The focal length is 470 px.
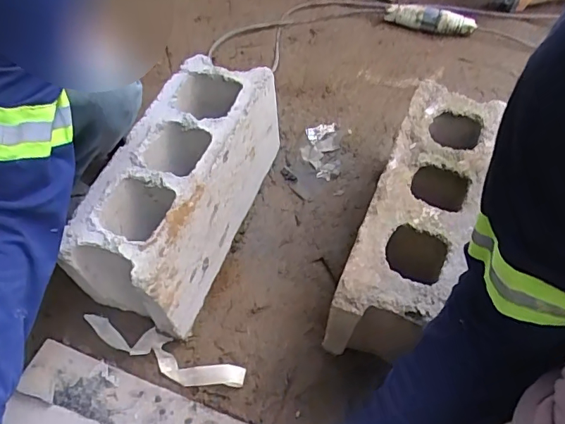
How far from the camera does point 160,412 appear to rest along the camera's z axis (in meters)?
0.63

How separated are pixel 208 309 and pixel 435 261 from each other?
1.127ft

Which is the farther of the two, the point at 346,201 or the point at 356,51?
the point at 356,51

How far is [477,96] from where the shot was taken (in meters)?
1.00

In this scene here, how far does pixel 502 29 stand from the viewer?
1113 millimetres

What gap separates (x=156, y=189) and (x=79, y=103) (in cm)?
18.8

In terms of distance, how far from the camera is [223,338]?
27.35 inches

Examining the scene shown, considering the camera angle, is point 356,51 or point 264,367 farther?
point 356,51

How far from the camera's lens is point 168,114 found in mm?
697

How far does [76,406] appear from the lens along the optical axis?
0.63m

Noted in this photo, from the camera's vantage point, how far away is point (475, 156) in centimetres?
63.3

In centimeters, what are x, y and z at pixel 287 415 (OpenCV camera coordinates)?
(0.6, 27.4, 63.5)

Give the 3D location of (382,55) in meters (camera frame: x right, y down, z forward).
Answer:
(0.236, -0.367, 1.109)

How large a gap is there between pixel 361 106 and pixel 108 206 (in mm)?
577

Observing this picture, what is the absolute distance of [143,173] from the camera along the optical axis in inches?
24.82

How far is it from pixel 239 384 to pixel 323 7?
97.2 cm

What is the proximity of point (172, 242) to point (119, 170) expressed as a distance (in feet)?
0.45

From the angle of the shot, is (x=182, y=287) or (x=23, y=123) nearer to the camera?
(x=23, y=123)

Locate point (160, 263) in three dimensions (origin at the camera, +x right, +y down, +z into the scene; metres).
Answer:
(-0.143, 0.061, 0.552)

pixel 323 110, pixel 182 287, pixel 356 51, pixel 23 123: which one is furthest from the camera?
pixel 356 51

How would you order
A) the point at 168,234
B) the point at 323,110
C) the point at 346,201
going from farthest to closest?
the point at 323,110
the point at 346,201
the point at 168,234

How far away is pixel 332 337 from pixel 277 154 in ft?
1.26

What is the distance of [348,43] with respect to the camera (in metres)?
1.14
